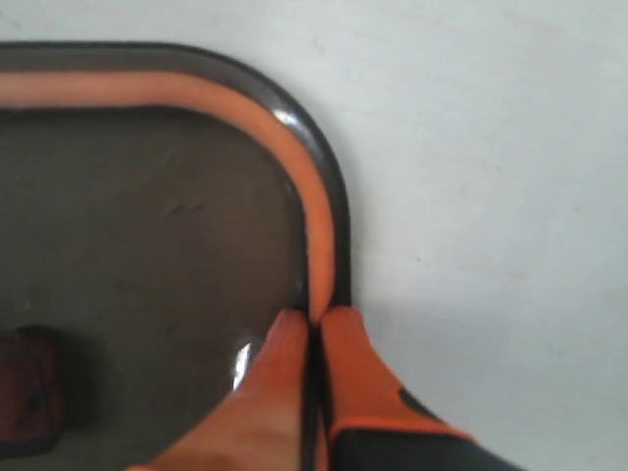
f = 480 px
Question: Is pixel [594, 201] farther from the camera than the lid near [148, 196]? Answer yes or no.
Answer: Yes.

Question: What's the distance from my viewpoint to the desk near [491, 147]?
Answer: 4.9 in.

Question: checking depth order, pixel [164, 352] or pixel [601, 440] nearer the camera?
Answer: Pixel [164, 352].

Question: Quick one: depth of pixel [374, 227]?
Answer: 5.0 in.

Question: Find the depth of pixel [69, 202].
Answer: 4.3 in.

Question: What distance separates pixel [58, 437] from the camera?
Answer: 4.7 in.

